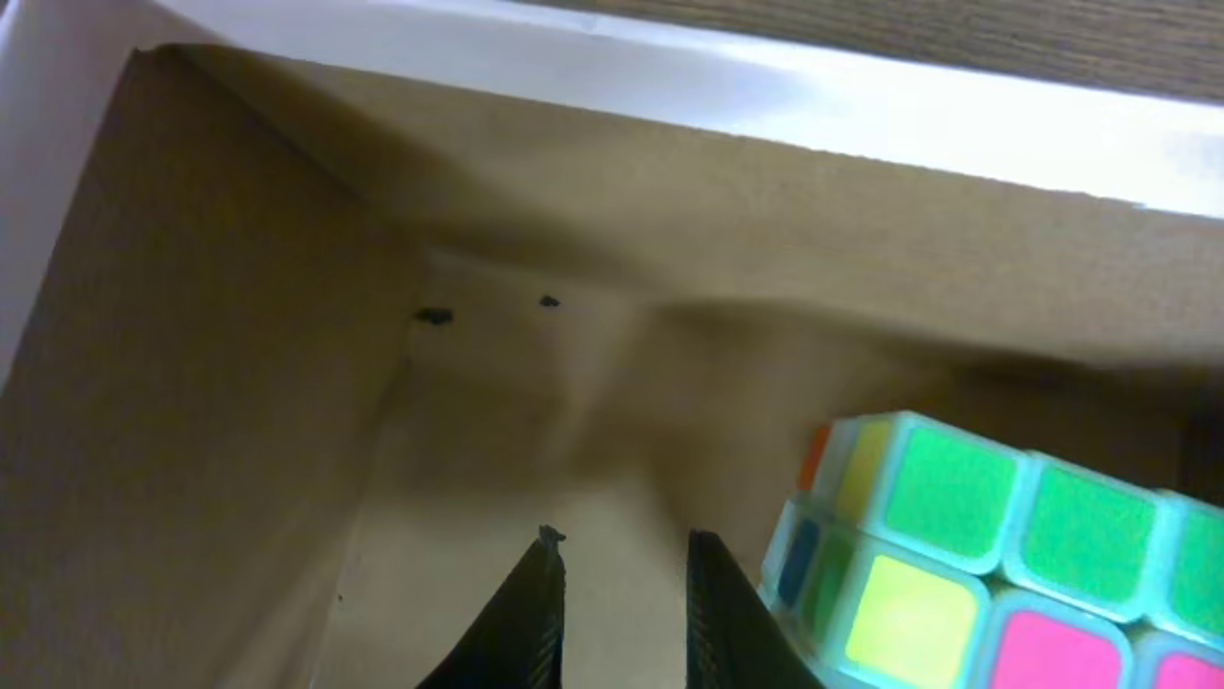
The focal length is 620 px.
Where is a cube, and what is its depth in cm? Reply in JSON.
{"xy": [1081, 546], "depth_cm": 8.5}
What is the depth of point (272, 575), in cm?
13.6
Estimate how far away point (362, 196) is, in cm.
12.8
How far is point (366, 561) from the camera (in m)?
0.154
